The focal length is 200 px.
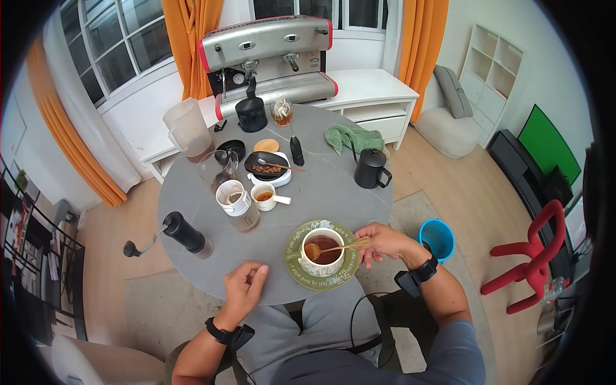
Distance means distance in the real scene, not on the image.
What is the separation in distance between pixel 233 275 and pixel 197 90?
47.30 inches

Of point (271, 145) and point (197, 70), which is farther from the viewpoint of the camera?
point (197, 70)

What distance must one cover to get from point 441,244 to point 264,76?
1.26m

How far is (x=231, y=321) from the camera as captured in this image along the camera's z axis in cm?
31.2

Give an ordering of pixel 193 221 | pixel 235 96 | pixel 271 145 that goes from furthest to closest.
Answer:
pixel 235 96
pixel 271 145
pixel 193 221

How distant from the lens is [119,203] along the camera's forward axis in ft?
4.02

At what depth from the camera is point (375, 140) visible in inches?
24.39

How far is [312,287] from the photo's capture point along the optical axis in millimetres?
377

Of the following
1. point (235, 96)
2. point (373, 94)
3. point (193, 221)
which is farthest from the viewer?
point (373, 94)

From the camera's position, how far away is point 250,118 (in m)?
0.69

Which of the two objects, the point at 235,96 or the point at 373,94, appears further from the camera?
the point at 373,94

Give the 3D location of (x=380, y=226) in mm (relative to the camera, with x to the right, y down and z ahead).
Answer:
(174, 71, 382)

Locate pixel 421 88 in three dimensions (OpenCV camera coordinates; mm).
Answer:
(1067, -893, 1262)

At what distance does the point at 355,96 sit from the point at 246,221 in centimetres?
93.0

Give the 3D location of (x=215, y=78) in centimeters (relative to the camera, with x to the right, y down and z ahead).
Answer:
(-40.0, -56.0, 79.4)

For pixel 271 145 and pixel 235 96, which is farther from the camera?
pixel 235 96

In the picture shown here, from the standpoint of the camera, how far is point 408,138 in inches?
60.15

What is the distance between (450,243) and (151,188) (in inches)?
86.56

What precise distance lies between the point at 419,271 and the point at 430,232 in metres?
0.68

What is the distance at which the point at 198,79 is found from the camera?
3.147 feet

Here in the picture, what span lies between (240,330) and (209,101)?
1110mm

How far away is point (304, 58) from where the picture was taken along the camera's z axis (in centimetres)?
89.1

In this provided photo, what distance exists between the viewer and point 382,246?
0.35 metres
